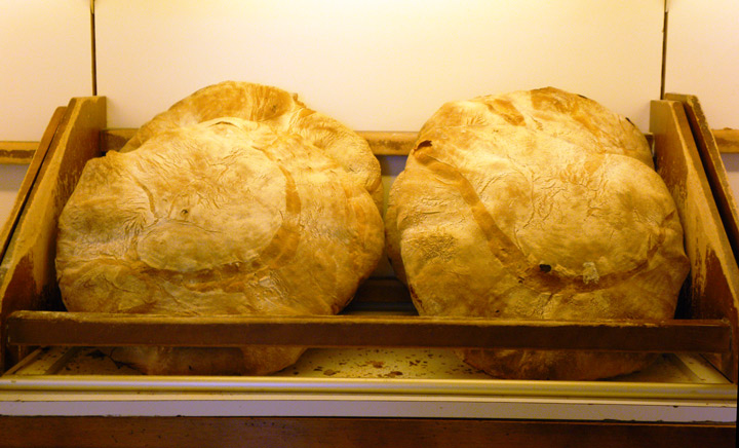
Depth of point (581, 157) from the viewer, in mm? ~1097 millimeters
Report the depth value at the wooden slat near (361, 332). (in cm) ~91.4 centimeters
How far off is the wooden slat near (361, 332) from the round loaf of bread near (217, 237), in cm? ~22.4 centimeters
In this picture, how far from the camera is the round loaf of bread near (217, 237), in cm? ~103.4 centimeters
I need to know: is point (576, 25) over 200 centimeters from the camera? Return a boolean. false
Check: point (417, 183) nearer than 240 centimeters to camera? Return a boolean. true
